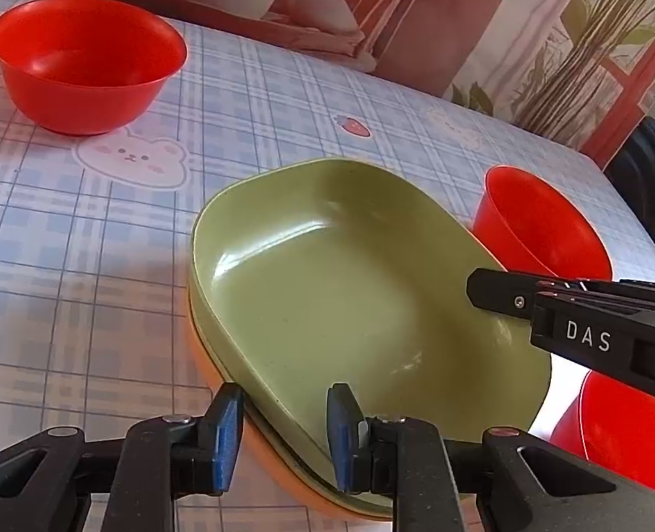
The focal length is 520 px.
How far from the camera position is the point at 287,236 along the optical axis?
0.707 feet

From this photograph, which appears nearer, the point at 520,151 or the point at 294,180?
the point at 294,180

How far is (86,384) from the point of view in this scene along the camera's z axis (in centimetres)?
17.5

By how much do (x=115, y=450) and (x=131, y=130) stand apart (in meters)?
0.232

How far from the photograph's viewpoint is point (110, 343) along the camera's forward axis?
0.627ft

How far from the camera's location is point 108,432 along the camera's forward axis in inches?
6.62

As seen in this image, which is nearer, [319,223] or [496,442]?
[496,442]

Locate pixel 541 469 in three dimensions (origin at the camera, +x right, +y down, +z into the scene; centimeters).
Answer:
(3.9, 3.6, 8.3)

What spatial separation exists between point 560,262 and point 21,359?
33.7cm

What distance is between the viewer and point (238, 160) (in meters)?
0.299

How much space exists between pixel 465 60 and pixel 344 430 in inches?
23.79

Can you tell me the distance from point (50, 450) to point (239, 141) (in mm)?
257

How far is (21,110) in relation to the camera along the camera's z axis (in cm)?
22.9

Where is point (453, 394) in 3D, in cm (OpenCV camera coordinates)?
(5.2, 5.2, 20.7)

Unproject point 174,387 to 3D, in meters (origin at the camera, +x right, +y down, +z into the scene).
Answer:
(-0.058, 0.047, 0.191)

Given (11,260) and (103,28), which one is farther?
(103,28)

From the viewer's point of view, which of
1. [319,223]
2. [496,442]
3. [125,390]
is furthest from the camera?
[319,223]

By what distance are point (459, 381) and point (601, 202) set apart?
437 millimetres

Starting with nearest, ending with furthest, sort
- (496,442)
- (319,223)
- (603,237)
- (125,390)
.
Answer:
(496,442)
(125,390)
(319,223)
(603,237)

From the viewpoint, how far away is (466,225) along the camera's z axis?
0.360m

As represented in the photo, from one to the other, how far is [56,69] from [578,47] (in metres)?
0.638

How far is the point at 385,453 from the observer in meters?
0.099

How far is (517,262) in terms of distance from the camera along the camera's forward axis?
10.51 inches
